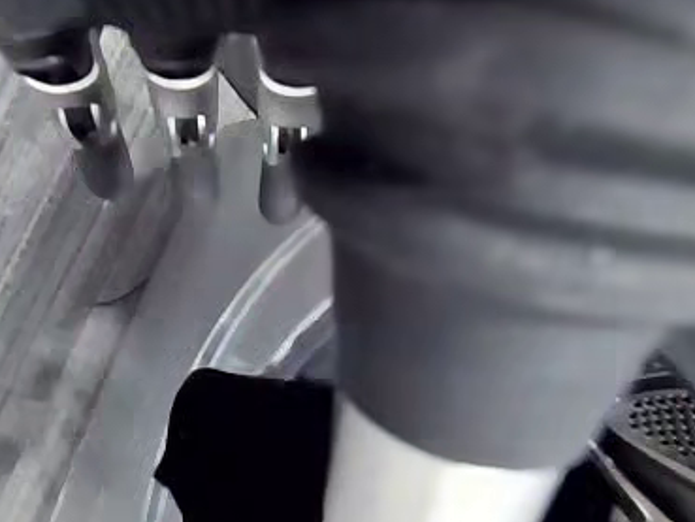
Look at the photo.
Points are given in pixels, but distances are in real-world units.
A straight line from pixel 29,95 to pixel 221,351 would be 32 centimetres long.
From where the picture was taken, pixel 673,296 is about 7 centimetres away.
Judging by eye, pixel 221,351 is 42 centimetres from the camera.
Pixel 29,95 is more remote from the camera than pixel 347,332 by 43 centimetres.
The z-distance from the camera to pixel 104,212 is 56 centimetres.
